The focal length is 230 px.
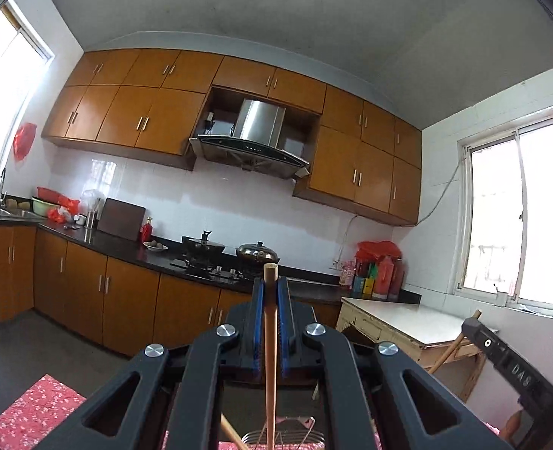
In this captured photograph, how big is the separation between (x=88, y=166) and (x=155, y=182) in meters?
0.80

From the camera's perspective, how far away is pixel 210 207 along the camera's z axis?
1.86 m

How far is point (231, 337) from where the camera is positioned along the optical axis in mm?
73

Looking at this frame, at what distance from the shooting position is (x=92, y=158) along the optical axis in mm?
1645

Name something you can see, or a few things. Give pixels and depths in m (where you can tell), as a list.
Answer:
- range hood [253,139]: 1.625 m
- wooden chopstick [270,358]

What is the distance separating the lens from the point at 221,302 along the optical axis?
129.7 cm

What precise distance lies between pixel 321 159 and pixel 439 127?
1294 millimetres

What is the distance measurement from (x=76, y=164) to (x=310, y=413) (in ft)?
9.46

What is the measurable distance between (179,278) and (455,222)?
1993 mm

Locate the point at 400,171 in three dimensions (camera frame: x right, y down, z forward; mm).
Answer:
(1114, -480, 1833)

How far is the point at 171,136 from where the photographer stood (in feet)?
4.76

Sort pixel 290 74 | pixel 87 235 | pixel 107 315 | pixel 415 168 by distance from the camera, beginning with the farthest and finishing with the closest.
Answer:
pixel 415 168
pixel 290 74
pixel 87 235
pixel 107 315

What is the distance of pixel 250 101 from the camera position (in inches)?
64.35

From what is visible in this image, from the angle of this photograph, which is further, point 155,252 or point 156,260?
point 155,252

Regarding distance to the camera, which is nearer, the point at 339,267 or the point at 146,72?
the point at 146,72

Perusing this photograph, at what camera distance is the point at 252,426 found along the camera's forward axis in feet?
3.06

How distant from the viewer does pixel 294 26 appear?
4.467 feet

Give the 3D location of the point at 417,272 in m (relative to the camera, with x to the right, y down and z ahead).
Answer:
(1.226, 0.411, 1.725)
